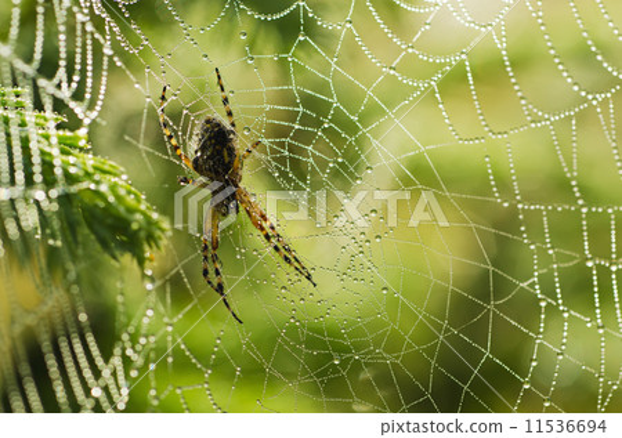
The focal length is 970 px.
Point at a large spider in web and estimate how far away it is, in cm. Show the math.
Position in the image: (230, 177)
Opposite edges: (166, 86), (241, 321)
Apparent span = sqrt((241 - 166)**2 + (321 - 86)**2) = 247 px
Actual span ~ 3.5 cm
Depth = focal length * actual span / apparent span = 970 * 3.5 / 247 = 13.7 cm
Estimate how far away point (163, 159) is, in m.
0.146
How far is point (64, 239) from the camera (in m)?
0.083
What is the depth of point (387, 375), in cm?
16.2
